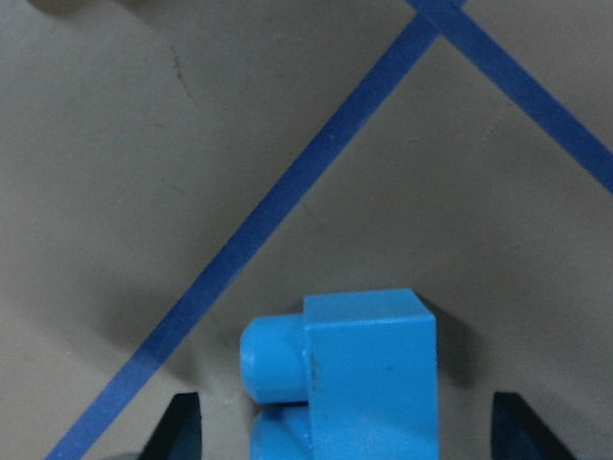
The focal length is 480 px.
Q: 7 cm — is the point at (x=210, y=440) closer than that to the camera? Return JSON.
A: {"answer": false}
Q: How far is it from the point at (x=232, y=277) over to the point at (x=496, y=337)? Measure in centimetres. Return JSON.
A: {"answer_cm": 9.6}
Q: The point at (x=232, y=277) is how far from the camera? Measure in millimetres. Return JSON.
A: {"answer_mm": 165}
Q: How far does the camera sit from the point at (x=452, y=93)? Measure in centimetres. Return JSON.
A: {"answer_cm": 15.9}
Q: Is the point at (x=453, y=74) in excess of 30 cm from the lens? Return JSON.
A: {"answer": false}
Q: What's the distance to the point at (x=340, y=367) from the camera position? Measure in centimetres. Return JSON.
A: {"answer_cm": 13.6}
